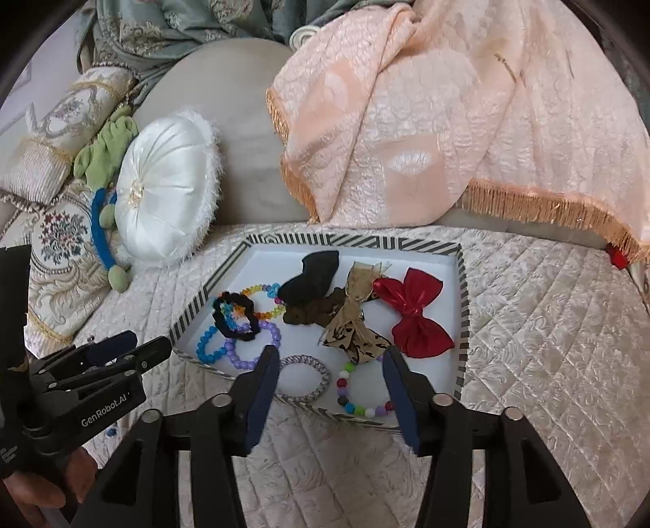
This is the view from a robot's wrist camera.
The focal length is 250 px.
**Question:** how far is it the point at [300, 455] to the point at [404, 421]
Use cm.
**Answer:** Roughly 15.2 centimeters.

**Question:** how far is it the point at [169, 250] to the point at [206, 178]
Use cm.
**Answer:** Around 16.9 centimeters, point to point.

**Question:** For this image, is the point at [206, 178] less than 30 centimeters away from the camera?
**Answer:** no

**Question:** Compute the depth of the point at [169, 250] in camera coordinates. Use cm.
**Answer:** Depth: 44.9 centimeters.

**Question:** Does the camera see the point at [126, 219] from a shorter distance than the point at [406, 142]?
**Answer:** no

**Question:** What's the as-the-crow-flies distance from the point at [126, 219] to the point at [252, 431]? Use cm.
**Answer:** Around 64.6 centimeters, point to point.

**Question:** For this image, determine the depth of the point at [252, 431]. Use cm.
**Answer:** Approximately 7.1 centimeters.

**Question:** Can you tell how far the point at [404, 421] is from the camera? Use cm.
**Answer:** 7.9 centimeters from the camera.

